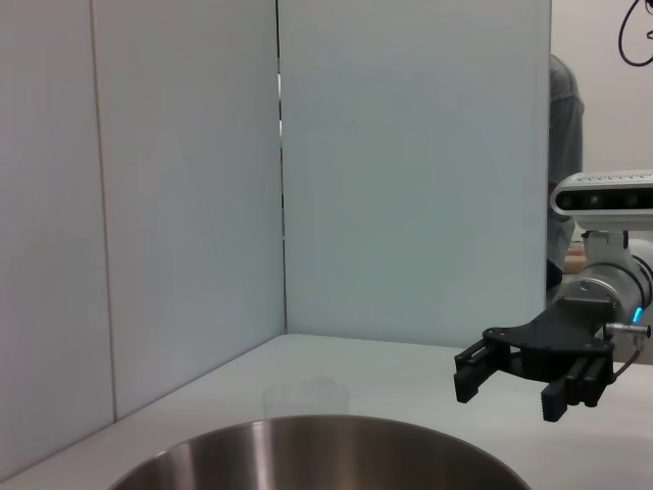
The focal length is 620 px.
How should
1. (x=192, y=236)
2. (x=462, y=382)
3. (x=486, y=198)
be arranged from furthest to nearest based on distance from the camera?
(x=486, y=198) > (x=192, y=236) > (x=462, y=382)

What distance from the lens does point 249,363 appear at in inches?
32.80

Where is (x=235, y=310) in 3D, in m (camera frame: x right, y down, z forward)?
(-0.117, 0.088, 0.864)

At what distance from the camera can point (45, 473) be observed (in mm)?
534

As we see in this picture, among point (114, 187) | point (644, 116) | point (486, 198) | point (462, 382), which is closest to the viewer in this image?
point (462, 382)

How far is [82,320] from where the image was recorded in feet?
1.973

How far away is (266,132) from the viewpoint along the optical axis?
0.942m

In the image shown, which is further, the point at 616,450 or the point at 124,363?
the point at 124,363

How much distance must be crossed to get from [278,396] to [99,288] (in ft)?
0.706

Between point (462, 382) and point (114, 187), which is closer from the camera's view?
point (462, 382)

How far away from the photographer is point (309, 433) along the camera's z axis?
0.407m

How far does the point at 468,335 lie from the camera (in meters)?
0.904

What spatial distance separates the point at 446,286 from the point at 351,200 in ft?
0.630

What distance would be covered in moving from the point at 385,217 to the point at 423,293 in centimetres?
12.7

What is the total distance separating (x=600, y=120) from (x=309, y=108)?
1.563 meters

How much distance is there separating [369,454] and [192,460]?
111 millimetres

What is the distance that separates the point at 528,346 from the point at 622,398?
33.1 centimetres

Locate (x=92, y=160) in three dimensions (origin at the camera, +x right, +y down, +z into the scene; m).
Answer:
(-0.222, -0.085, 0.612)

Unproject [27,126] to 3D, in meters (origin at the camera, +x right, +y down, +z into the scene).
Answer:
(-0.252, -0.105, 0.540)

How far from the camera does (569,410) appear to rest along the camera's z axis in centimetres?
65.6

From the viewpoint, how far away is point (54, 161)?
568 millimetres

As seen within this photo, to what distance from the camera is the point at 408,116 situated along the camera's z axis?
90.3 centimetres

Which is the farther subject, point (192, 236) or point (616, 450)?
point (192, 236)
